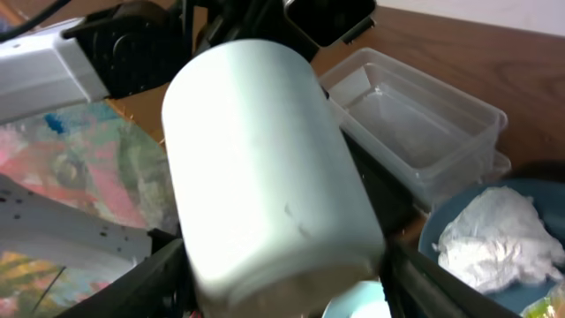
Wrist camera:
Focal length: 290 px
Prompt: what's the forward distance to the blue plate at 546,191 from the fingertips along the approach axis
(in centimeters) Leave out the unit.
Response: 20

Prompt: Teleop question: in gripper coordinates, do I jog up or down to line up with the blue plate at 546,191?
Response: down

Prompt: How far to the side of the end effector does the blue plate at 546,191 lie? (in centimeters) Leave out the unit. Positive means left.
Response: -29

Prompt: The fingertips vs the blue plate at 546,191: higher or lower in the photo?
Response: lower

